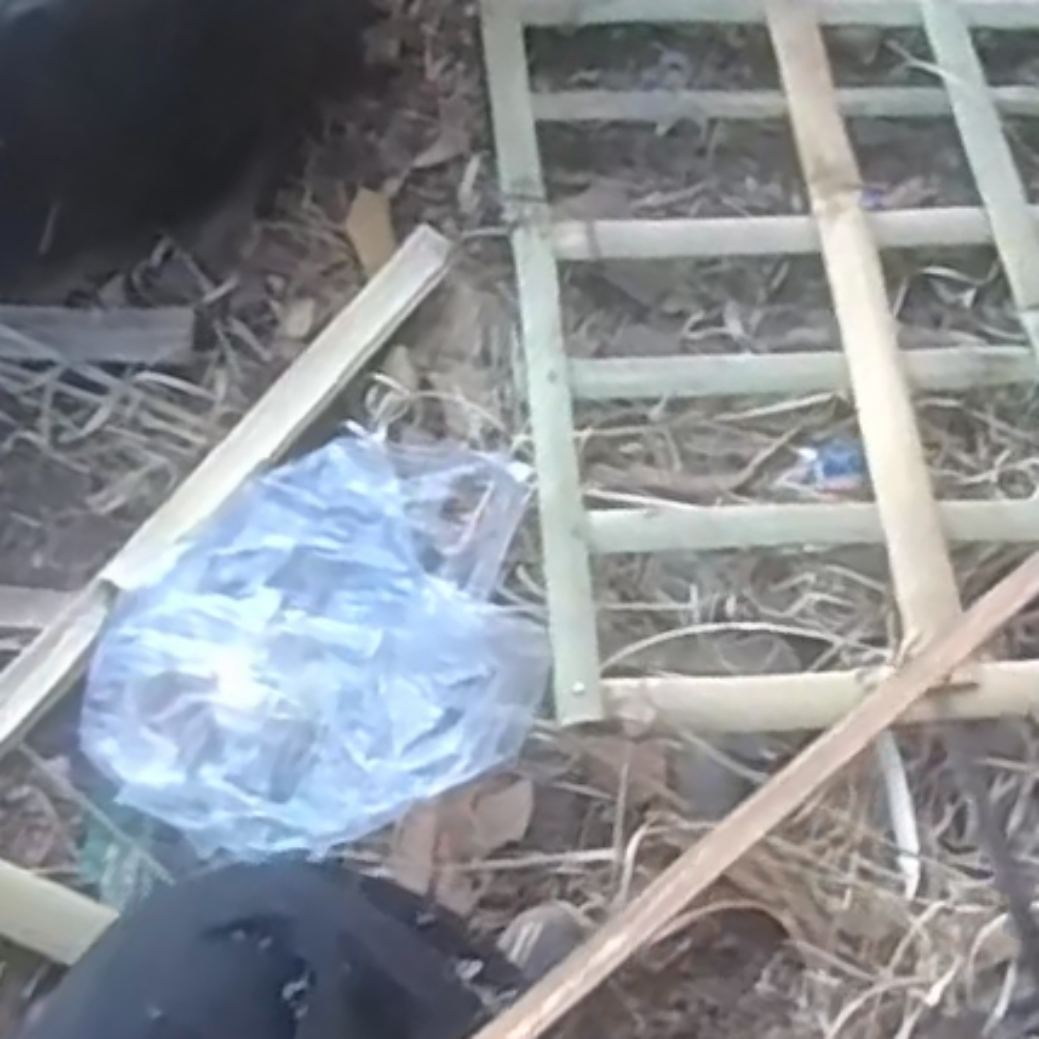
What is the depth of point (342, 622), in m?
0.618
